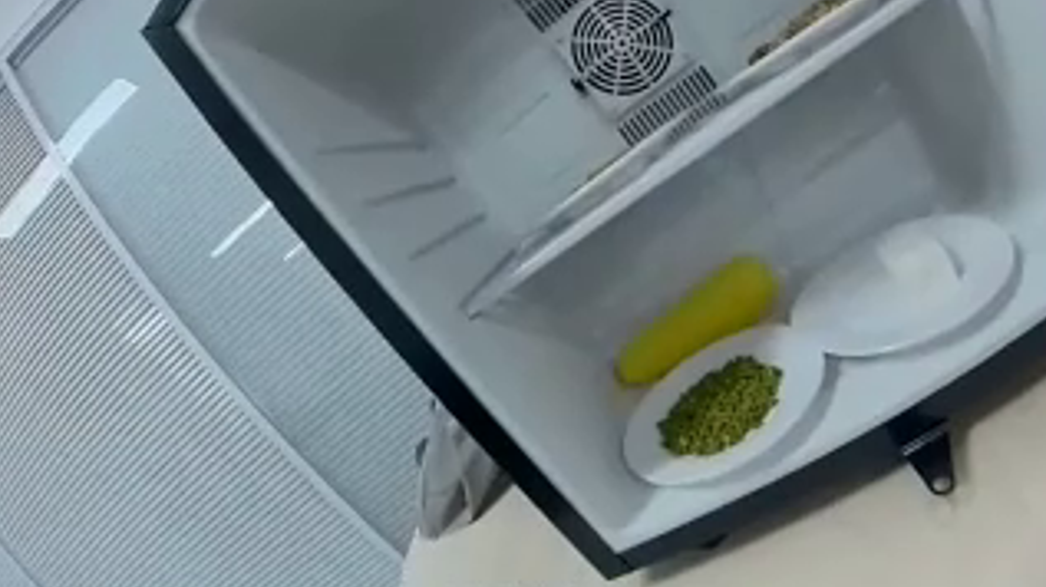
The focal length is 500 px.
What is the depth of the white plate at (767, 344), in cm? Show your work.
True span ≈ 14.5 cm
Edges: (632, 463), (819, 351)
Span in the image = √((819 - 632)² + (463 - 351)²) = 218 px
Depth = focal length × true span / span in the image = 500 × 14.5 / 218 = 33.3 cm
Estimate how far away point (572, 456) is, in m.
0.302
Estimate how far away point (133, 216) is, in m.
1.128
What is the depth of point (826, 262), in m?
0.394
